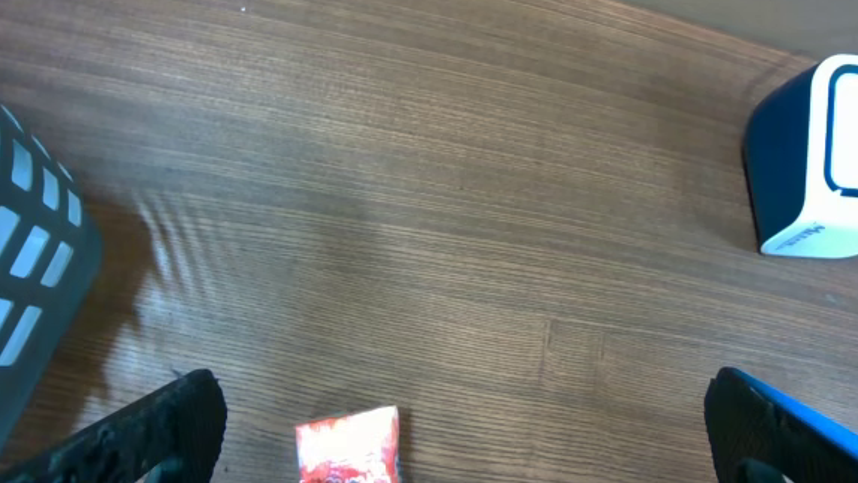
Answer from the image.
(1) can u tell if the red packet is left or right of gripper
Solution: Left
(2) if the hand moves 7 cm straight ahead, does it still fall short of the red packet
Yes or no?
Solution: Yes
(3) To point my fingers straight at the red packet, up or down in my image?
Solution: Down
